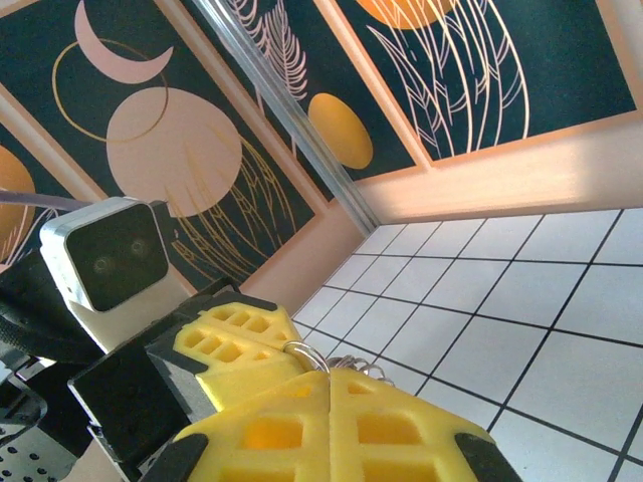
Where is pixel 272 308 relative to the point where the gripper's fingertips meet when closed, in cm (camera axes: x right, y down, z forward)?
(-2.4, -0.5, 9.0)

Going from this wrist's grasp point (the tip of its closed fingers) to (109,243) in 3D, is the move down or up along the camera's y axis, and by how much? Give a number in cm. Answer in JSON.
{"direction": "up", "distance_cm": 3.5}

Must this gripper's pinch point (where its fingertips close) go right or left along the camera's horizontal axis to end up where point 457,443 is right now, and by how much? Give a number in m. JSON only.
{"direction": "right", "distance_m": 0.019}

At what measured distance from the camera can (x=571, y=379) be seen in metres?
0.36

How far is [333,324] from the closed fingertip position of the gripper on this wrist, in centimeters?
61.4

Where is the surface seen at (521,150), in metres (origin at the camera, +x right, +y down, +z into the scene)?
(0.283, -0.134, 0.556)

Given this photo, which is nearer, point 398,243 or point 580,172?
point 580,172

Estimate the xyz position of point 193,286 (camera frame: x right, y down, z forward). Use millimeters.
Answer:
(-254, 82, 787)

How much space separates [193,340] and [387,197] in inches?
29.04

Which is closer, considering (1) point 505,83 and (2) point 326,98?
(1) point 505,83

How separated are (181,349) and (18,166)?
26.99 inches

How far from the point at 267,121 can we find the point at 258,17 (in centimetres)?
19.7

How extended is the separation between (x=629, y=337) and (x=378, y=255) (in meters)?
0.48

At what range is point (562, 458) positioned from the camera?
1.025 ft

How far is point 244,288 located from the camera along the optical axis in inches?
32.94

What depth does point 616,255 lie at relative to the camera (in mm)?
433

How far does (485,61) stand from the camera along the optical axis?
50.5 centimetres

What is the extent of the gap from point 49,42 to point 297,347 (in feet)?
2.60

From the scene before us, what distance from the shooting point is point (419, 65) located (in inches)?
22.76

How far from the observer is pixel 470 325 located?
49.0 centimetres

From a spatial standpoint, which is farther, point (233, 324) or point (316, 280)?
point (316, 280)

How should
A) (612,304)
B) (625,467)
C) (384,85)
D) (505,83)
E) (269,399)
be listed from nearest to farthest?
(269,399)
(625,467)
(612,304)
(505,83)
(384,85)

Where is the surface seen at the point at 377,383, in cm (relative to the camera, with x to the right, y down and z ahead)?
(1.1, 2.8, 8.1)

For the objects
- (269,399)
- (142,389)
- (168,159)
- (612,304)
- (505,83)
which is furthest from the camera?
(168,159)

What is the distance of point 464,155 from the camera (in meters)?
0.64

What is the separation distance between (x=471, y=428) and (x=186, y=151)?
806mm

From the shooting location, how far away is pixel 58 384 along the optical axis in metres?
0.26
